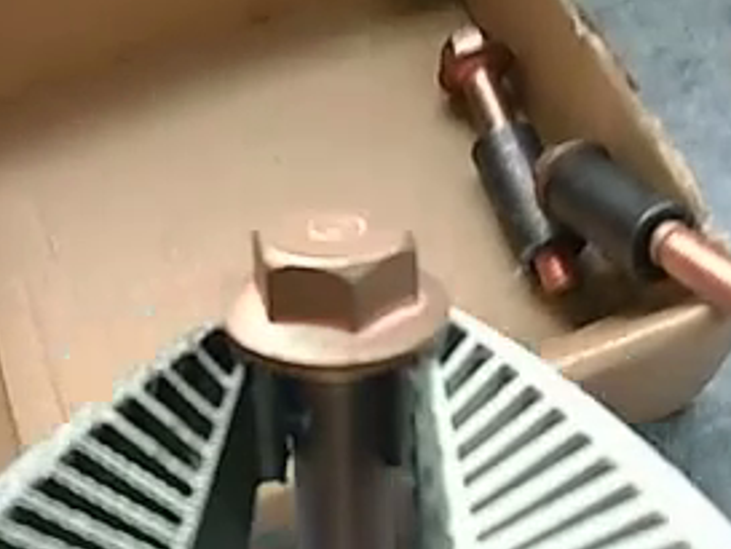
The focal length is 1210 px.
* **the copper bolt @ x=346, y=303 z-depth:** 0.113 m
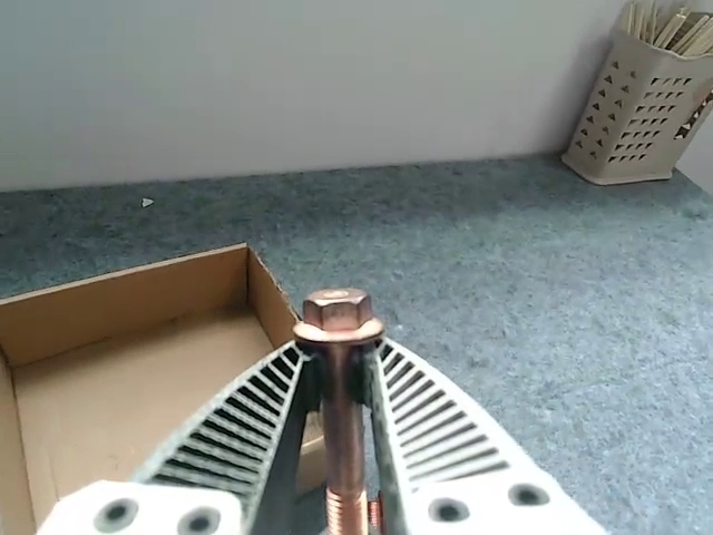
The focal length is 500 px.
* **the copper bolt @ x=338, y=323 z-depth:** 0.120 m
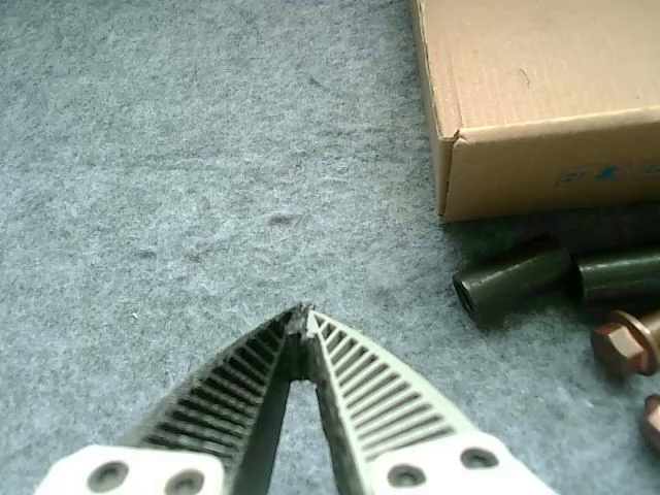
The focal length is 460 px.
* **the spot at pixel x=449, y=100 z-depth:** 0.129 m
